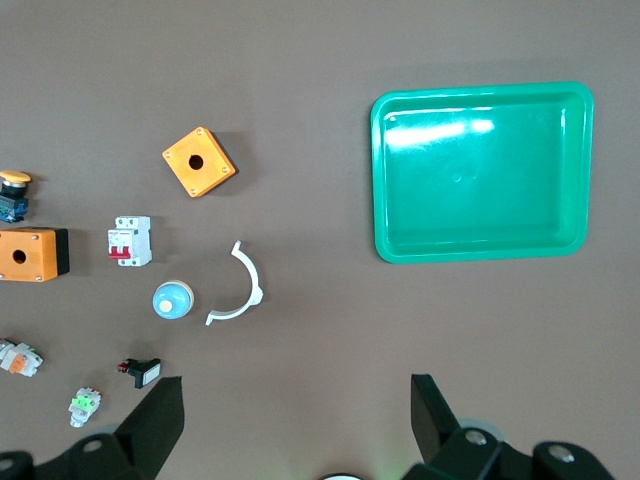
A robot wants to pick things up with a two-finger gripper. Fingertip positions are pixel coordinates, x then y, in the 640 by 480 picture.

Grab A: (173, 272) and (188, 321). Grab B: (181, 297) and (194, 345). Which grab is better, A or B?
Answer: A

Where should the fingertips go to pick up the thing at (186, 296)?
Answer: [[160, 279], [191, 316]]

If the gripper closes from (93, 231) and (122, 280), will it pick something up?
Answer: No

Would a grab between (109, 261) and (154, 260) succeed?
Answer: Yes

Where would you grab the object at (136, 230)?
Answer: [[123, 213], [138, 268]]

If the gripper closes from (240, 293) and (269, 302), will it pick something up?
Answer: Yes

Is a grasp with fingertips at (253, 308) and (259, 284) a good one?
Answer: No

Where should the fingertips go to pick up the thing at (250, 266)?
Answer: [[246, 291], [267, 299]]

